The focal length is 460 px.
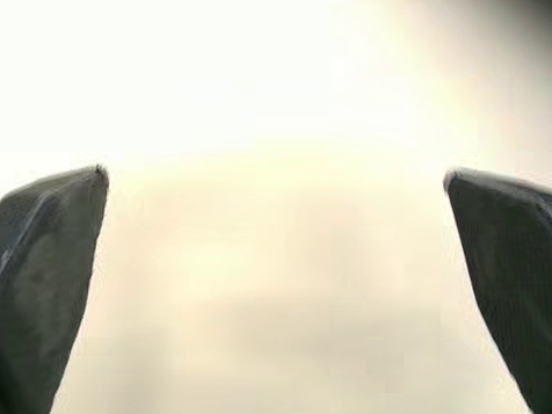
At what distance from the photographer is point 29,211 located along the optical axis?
0.213ft

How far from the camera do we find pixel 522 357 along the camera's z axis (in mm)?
75

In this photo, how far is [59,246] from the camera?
0.228ft

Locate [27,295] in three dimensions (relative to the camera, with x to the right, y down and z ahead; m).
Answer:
(-0.034, 0.012, 0.061)

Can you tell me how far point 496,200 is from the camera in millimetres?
81

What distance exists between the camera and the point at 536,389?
0.072 meters

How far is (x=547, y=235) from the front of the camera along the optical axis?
0.067 meters

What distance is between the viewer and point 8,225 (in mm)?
63

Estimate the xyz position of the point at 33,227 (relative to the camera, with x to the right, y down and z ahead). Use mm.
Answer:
(-34, 3, 63)

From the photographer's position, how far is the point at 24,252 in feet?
0.198

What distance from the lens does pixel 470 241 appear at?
0.092 meters
